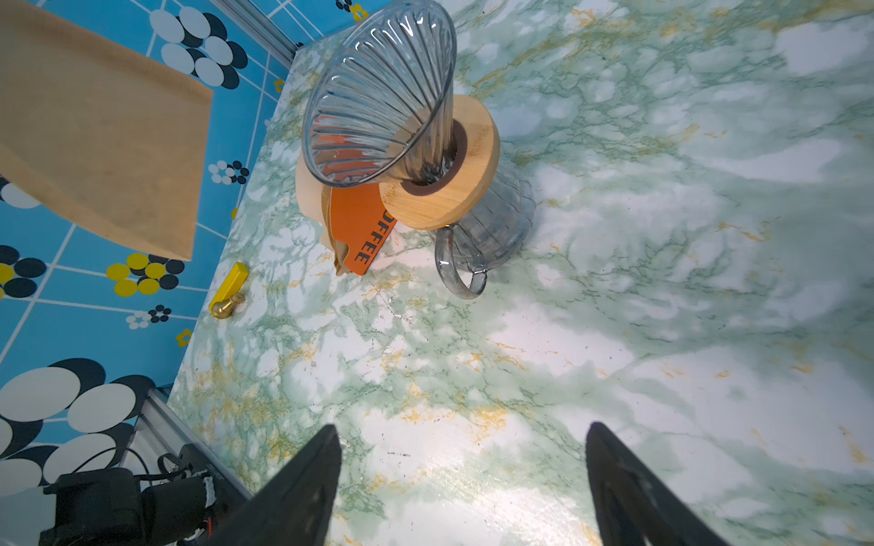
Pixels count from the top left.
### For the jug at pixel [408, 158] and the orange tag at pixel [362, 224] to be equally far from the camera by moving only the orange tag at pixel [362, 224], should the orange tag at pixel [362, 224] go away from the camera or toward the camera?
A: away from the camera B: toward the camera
B

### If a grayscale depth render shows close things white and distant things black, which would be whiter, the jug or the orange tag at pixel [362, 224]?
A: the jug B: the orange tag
A

